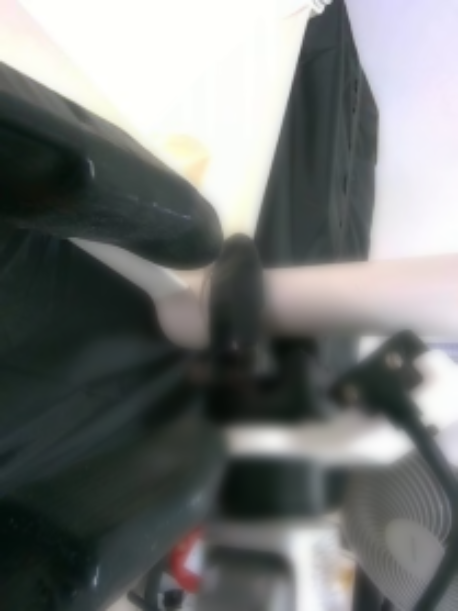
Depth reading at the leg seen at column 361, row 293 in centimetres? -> 18.3 cm
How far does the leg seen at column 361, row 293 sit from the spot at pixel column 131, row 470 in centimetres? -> 14.2 cm
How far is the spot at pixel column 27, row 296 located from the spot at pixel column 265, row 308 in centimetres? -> 11.9 cm
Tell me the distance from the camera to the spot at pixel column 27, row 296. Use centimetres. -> 18.5 cm
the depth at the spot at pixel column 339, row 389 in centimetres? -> 14.7 cm
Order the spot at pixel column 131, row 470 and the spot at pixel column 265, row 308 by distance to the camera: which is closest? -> the spot at pixel column 131, row 470
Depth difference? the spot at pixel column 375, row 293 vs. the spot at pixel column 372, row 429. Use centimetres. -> 4.7 cm
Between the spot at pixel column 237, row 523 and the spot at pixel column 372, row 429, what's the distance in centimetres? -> 6.3 cm
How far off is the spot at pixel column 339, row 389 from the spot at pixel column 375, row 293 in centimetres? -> 5.6 cm
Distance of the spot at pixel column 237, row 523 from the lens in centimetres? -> 14.5 cm
